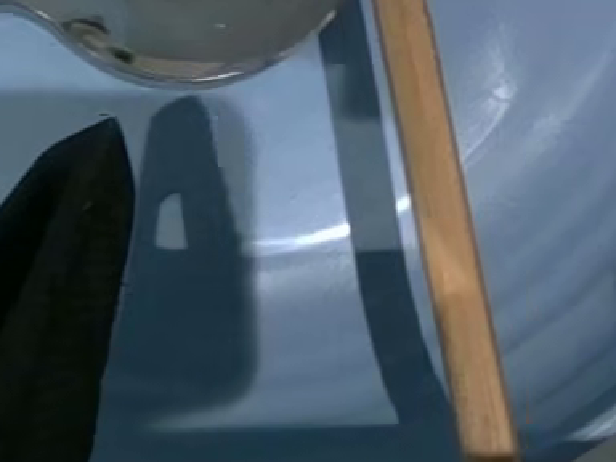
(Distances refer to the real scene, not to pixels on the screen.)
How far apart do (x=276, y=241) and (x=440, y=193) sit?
0.034 metres

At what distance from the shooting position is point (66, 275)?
102 mm

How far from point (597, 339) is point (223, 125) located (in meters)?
0.068

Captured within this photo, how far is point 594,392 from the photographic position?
146 millimetres

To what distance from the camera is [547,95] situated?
175 mm

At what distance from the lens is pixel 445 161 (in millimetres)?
145

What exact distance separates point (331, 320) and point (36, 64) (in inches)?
2.44

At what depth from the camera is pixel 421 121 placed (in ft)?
0.478

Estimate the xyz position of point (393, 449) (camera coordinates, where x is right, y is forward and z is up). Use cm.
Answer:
(1.2, 15.4, -3.2)

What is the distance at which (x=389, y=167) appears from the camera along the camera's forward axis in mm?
170

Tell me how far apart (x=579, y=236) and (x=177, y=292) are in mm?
64

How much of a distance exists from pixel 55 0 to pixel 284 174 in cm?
4.4

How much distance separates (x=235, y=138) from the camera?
171 mm

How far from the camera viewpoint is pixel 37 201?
109 mm

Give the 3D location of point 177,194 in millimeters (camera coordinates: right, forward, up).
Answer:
(-21, 170, 6)

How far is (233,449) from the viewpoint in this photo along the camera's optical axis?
0.157 meters

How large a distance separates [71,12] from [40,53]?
1.0cm

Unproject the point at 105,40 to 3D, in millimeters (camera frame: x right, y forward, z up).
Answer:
(-32, 167, 30)
